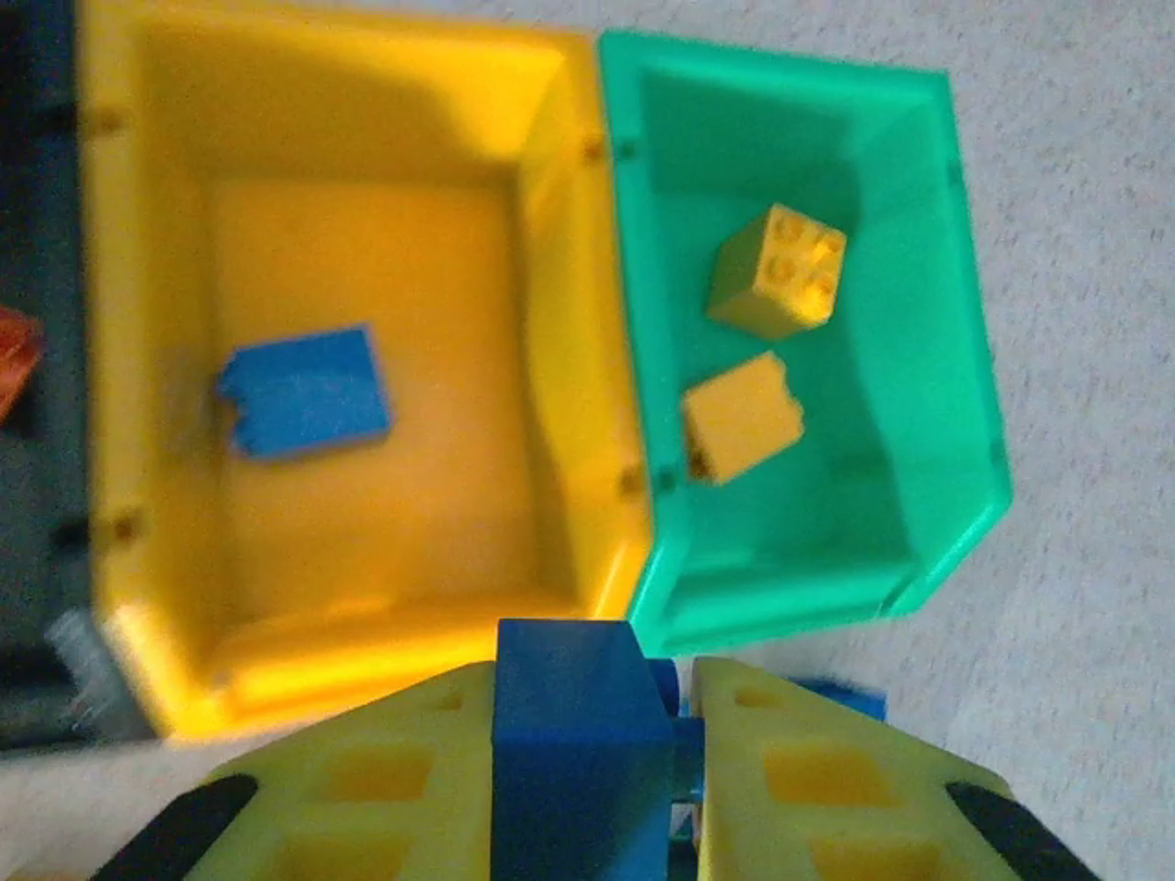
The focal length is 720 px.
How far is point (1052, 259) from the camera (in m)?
0.342
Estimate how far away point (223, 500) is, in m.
0.216
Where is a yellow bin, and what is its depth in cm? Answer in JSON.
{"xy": [300, 169], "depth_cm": 22.9}
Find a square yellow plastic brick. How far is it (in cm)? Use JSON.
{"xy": [777, 274], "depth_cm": 24.3}
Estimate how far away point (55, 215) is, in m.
0.150
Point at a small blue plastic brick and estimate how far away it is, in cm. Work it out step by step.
Pixel: (307, 393)
Edge pixels: (238, 408), (378, 378)
Size in the image = √((378 - 238)² + (408 - 378)²) = 143 px
Real size ≈ 3.8 cm
Depth = focal length × real size / size in the image = 720 × 3.8 / 143 = 19.1 cm
